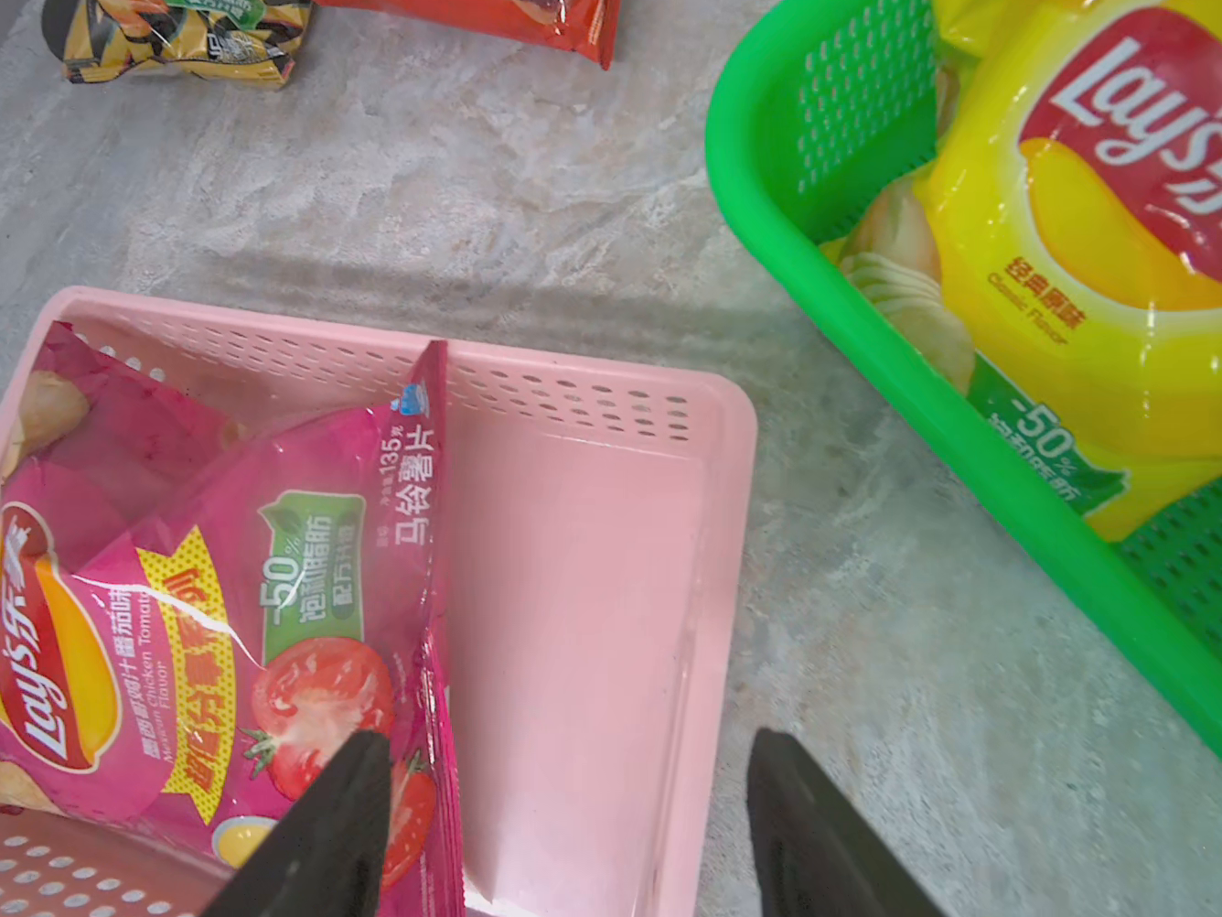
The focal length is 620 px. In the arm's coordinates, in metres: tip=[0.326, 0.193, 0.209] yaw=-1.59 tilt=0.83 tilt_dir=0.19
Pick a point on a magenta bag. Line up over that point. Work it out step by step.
Magenta bag: at (201, 654)
Going straight down, the gripper lands at: (670, 683)
Gap right in the image ~ -0.150 m
Gap up in the image ~ 0.010 m
Image right, in the arm's axes = (cos(yaw), sin(yaw)) = (cos(-1.59), sin(-1.59)) = (-0.019, -1.000)
Image up, in the arm's axes = (-sin(yaw), cos(yaw)) = (1.000, -0.019)
Move = gap right * image right + gap up * image up = -0.150 * (-0.019, -1.000) + 0.010 * (1.000, -0.019) = (0.013, 0.150) m
Target = tip + move = (0.326, 0.193) + (0.013, 0.150) = (0.339, 0.343) m
Distance to move = sqrt(0.013**2 + 0.150**2) = 0.151 m
Lined up already (within 0.02 m)? 0.151 >= 0.02, so no
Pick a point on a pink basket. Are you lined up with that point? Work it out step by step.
Pink basket: at (604, 456)
Going straight down, the gripper lands at: (670, 683)
Gap right in the image ~ -0.029 m
Gap up in the image ~ 0.095 m
Image right, in the arm's axes = (cos(yaw), sin(yaw)) = (cos(-1.59), sin(-1.59)) = (-0.019, -1.000)
Image up, in the arm's axes = (-sin(yaw), cos(yaw)) = (1.000, -0.019)
Move = gap right * image right + gap up * image up = -0.029 * (-0.019, -1.000) + 0.095 * (1.000, -0.019) = (0.096, 0.027) m
Target = tip + move = (0.326, 0.193) + (0.096, 0.027) = (0.422, 0.220) m
Distance to move = sqrt(0.096**2 + 0.027**2) = 0.100 m
Lined up (within 0.02 m)? 0.100 >= 0.02, so no
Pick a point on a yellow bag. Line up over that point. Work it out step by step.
Yellow bag: at (1195, 211)
Going straight down, the gripper lands at: (670, 683)
Gap right in the image ~ 0.151 m
Gap up in the image ~ 0.116 m
Image right, in the arm's axes = (cos(yaw), sin(yaw)) = (cos(-1.59), sin(-1.59)) = (-0.019, -1.000)
Image up, in the arm's axes = (-sin(yaw), cos(yaw)) = (1.000, -0.019)
Move = gap right * image right + gap up * image up = 0.151 * (-0.019, -1.000) + 0.116 * (1.000, -0.019) = (0.113, -0.153) m
Target = tip + move = (0.326, 0.193) + (0.113, -0.153) = (0.439, 0.040) m
Distance to move = sqrt(0.113**2 + (-0.153)**2) = 0.190 m
Lined up already (within 0.02 m)? 0.190 >= 0.02, so no
